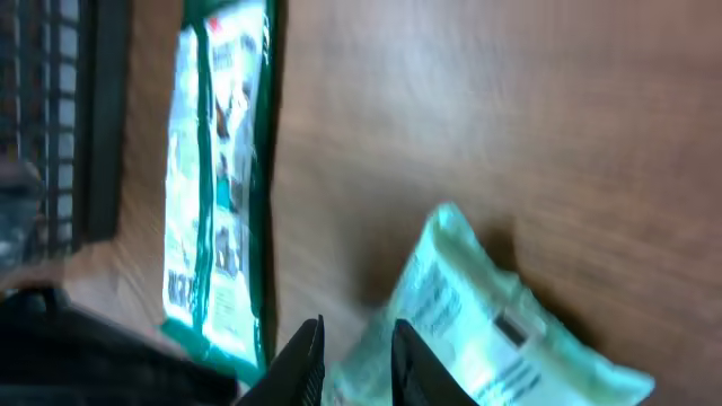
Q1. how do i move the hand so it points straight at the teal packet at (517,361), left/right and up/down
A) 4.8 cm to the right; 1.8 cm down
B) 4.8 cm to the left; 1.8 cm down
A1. A)

